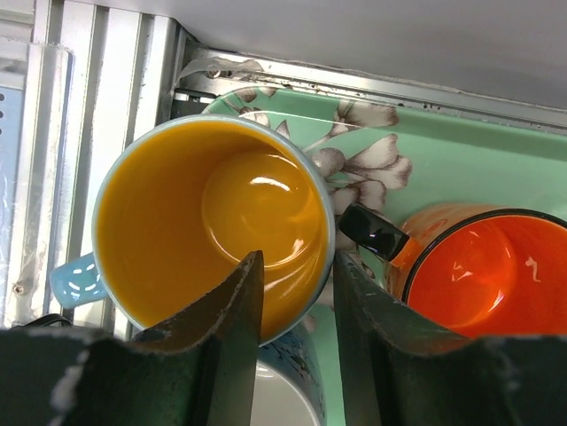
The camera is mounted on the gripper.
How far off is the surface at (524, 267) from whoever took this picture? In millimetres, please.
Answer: 207
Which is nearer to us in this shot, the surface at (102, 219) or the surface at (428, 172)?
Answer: surface at (102, 219)
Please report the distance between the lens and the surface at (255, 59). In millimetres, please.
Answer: 264
